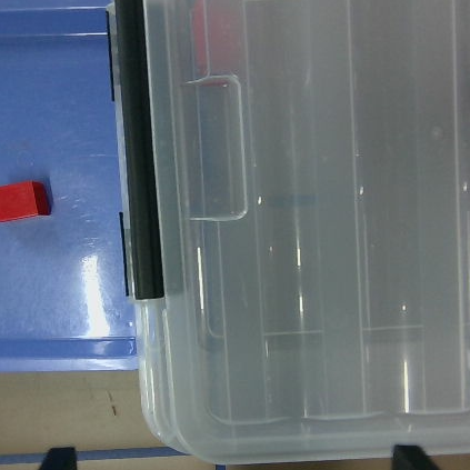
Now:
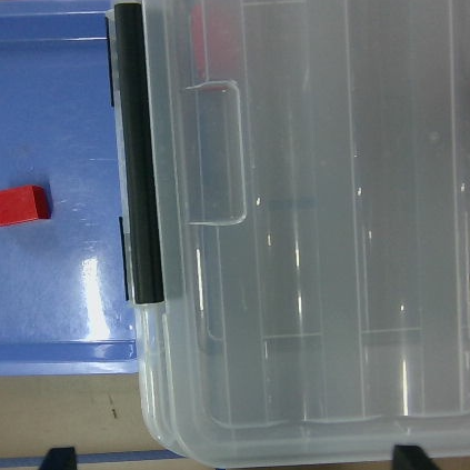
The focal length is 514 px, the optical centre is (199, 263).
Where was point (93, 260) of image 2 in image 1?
[93, 257]
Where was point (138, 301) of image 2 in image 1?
[138, 297]
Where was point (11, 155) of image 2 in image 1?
[11, 150]
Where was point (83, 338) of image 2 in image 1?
[83, 334]
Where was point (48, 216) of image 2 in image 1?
[48, 212]
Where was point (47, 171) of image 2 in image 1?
[47, 167]
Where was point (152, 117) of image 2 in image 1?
[153, 111]
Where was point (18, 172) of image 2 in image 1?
[18, 168]
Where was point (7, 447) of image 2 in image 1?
[6, 444]
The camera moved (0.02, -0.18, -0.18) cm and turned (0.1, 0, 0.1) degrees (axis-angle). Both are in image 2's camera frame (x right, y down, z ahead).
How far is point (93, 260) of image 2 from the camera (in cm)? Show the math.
Match in image 1: (93, 257)
Lens distortion: small
Corrected for the turn = (93, 257) rotated by (-0.1, 0, -0.1) degrees = (93, 258)
Shift in y = 258 - 260 = -2 px, too small to triangulate
Depth ≈ 48.9 cm
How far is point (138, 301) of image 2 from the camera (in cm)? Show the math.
Match in image 1: (138, 297)
Lens distortion: small
Corrected for the turn = (138, 297) rotated by (-0.1, 0, -0.1) degrees = (138, 298)
Shift in y = 298 - 301 = -3 px, too small to triangulate
Depth ≈ 31.2 cm
